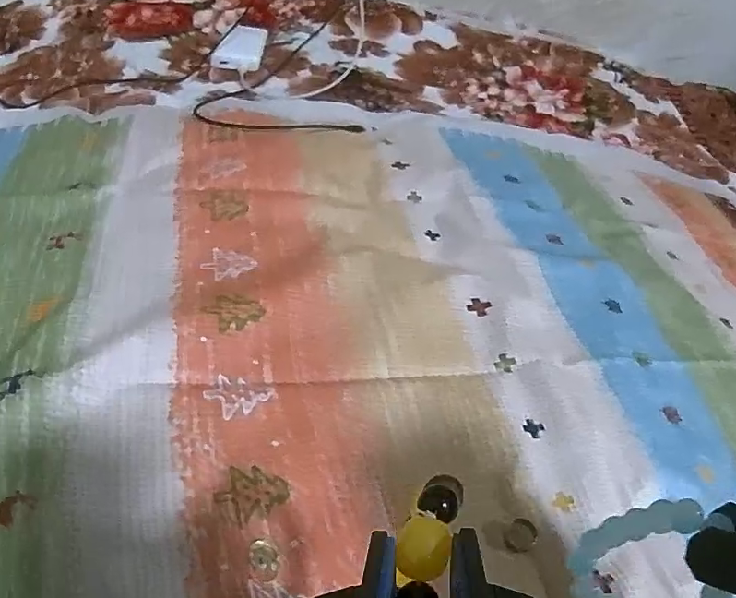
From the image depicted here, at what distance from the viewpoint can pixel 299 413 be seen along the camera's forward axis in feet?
1.114

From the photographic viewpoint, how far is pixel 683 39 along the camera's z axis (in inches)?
41.52

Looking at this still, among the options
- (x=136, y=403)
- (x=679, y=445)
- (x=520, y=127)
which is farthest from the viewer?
(x=520, y=127)

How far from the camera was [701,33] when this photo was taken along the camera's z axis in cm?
104.5

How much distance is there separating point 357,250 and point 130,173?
0.235 metres

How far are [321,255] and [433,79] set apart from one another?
48.8 cm

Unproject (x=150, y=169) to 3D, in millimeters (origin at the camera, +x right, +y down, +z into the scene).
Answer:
(-209, -132, 514)

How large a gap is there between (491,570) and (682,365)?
0.303 meters

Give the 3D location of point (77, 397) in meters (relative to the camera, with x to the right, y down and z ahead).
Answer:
(-0.176, 0.051, 0.308)

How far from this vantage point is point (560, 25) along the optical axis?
1.016 meters

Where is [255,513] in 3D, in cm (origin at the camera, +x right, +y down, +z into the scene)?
(-6.2, 11.2, 28.4)

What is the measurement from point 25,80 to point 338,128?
0.434 metres

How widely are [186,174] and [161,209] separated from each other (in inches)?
2.37

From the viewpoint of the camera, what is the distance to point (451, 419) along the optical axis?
14.25 inches

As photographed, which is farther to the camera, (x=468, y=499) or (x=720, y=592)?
(x=468, y=499)

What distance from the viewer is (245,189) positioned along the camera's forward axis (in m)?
0.514

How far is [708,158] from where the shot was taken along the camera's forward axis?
964 mm

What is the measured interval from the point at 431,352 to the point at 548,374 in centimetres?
9.1

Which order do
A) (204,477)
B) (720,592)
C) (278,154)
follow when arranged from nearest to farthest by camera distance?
(720,592)
(204,477)
(278,154)

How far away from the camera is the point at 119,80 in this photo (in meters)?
0.661

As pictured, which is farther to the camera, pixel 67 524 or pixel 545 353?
pixel 545 353

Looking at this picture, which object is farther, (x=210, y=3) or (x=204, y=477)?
(x=210, y=3)

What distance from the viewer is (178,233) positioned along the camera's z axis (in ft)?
1.474
